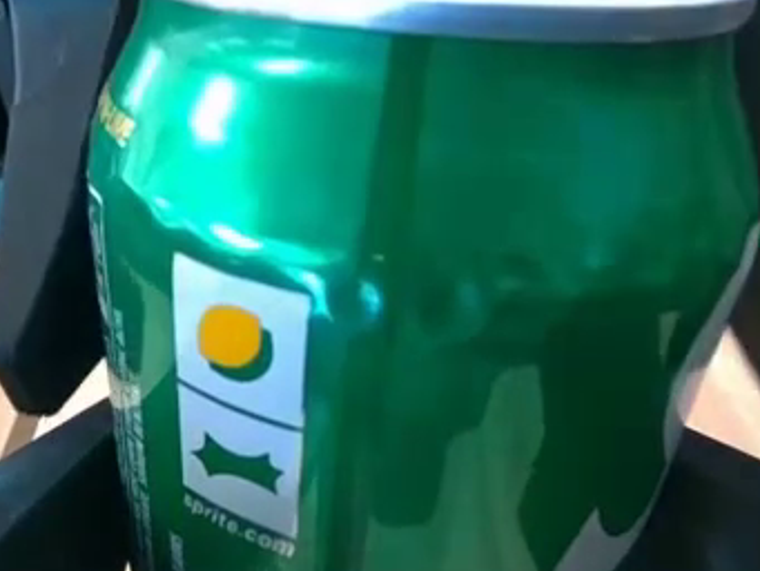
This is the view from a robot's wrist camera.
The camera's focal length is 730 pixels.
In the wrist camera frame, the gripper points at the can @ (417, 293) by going up.
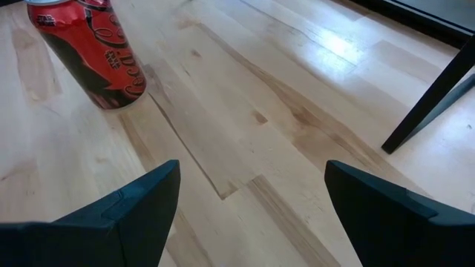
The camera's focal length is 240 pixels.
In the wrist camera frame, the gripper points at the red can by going up.
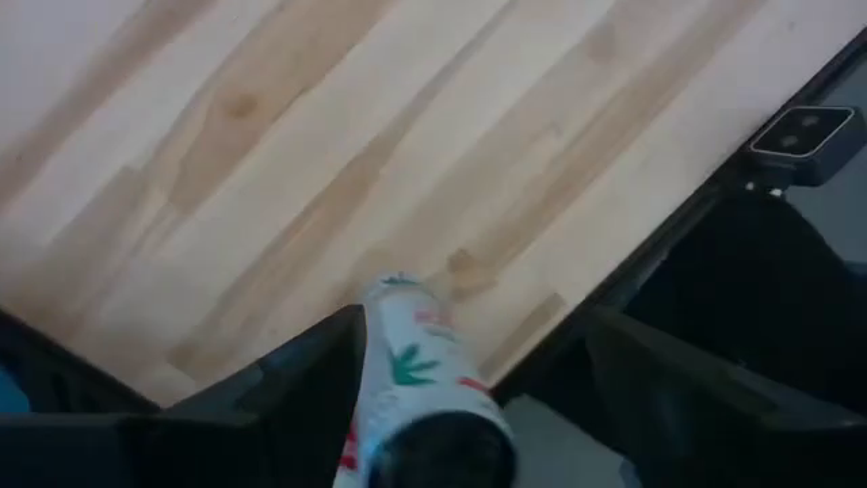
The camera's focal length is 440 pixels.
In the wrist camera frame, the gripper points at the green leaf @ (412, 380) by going down.
